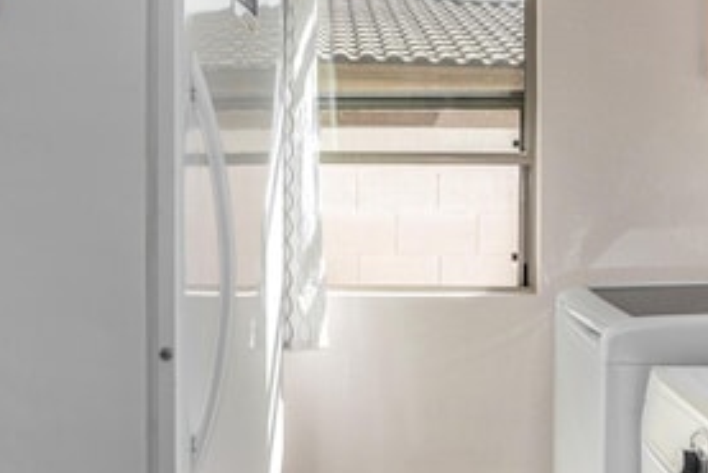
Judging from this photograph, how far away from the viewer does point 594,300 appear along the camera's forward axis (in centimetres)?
200

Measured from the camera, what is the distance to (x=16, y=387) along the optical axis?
61.4 inches

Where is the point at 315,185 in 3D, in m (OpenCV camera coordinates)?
(-0.11, -0.15, 2.63)

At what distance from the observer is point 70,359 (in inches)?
61.1

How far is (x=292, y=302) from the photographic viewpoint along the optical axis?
2.62 meters

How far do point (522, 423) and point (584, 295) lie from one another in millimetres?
725

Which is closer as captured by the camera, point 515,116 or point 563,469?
point 563,469

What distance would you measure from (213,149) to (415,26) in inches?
52.9

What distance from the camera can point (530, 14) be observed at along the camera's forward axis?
2766mm

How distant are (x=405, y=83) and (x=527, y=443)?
116 cm

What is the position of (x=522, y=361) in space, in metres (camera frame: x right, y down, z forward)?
(0.50, 0.37, 2.70)

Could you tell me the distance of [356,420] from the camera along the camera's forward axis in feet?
9.04

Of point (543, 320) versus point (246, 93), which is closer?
point (246, 93)

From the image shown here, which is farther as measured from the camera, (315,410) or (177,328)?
(315,410)

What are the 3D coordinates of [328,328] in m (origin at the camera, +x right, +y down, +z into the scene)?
(-0.07, 0.27, 2.77)

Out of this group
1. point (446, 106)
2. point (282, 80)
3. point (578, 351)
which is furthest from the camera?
point (446, 106)

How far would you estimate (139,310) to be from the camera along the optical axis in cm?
154

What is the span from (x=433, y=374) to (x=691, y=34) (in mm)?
1262

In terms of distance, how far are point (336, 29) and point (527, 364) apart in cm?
118

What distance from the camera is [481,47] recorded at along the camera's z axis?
2.82m

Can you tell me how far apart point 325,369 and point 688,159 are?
4.07ft

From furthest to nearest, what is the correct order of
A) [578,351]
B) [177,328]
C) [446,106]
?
[446,106]
[578,351]
[177,328]

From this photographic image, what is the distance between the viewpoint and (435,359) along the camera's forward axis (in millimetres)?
2727
